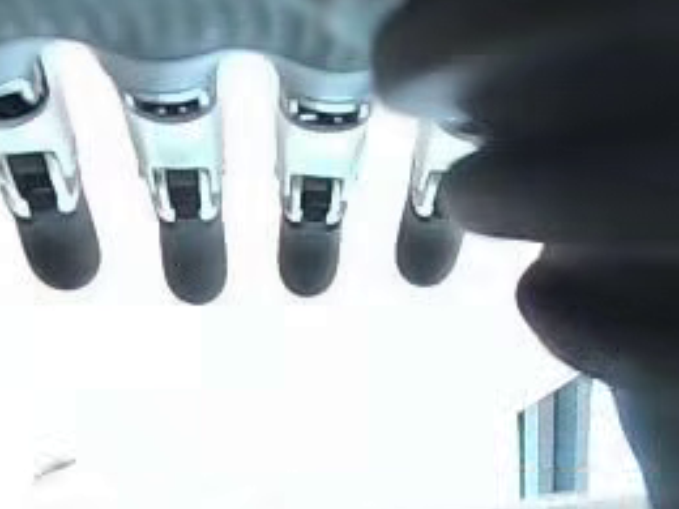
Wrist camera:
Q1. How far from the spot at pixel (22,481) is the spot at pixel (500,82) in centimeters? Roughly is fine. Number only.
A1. 85

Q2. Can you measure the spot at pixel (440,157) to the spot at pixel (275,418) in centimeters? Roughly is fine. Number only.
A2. 87

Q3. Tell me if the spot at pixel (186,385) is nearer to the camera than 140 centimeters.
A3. Yes

